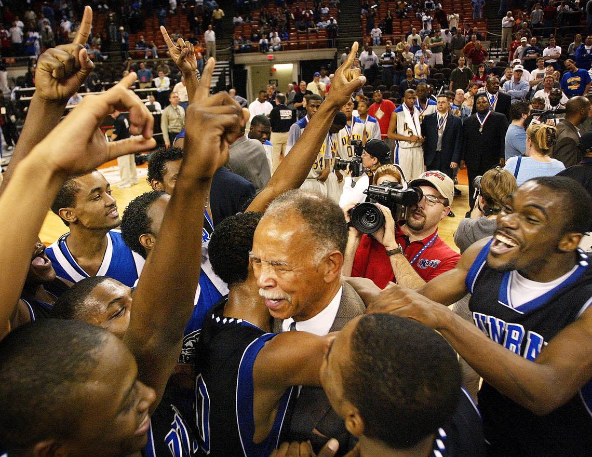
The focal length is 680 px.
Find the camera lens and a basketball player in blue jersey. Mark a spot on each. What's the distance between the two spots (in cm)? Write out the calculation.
Camera lens: at (367, 218), depth ≈ 252.6 cm
Basketball player in blue jersey: at (91, 232), depth ≈ 253.4 cm
Offset across the image ≈ 102.4 cm
Depth offset = 253.4 − 252.6 = 0.8 cm
Total distance = √(offset across the image² + depth offset²) = √(102.4² + 0.8²) = 102.4 cm
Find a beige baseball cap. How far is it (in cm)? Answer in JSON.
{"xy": [436, 183], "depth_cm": 270.2}
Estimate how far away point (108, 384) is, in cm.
152.3
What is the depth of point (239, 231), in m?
2.031
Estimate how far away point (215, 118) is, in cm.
148.0
